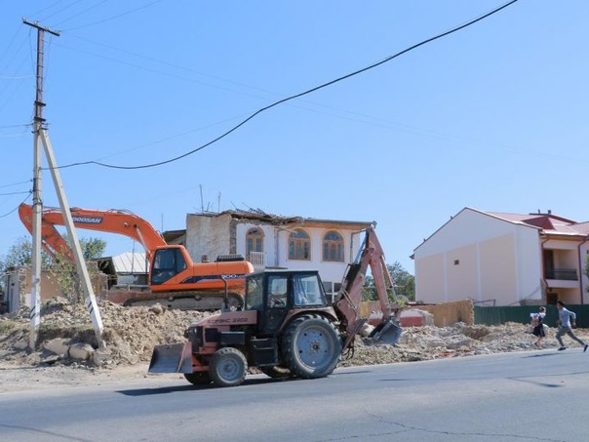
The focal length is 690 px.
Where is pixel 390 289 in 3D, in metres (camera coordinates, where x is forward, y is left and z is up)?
(18.19, -2.52, -1.79)

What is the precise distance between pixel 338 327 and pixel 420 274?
158 ft

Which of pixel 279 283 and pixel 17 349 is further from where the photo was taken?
pixel 17 349

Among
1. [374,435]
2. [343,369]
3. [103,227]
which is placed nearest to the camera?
[374,435]

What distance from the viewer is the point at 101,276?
117 feet

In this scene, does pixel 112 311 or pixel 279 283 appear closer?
pixel 279 283

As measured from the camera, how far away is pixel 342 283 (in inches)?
713

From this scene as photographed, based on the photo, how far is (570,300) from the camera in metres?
53.6

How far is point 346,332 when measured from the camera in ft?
56.1

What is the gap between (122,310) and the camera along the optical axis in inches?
965

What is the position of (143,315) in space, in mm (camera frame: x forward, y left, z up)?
(23674, 5188, -3258)

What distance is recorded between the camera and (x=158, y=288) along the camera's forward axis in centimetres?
2688

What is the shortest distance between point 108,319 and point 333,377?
9.78m

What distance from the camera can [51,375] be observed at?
1978cm

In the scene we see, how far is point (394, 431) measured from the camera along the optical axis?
29.4 ft

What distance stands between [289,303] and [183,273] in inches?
453

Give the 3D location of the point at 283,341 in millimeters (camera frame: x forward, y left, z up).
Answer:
(15537, 253, -2723)

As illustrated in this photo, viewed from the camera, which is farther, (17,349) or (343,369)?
(17,349)

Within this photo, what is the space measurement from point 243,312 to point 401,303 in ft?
16.0

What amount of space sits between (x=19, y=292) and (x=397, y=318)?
29.3m

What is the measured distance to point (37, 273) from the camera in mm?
22272

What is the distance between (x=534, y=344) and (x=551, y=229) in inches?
1073

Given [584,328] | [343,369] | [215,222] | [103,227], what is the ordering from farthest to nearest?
[215,222] → [584,328] → [103,227] → [343,369]
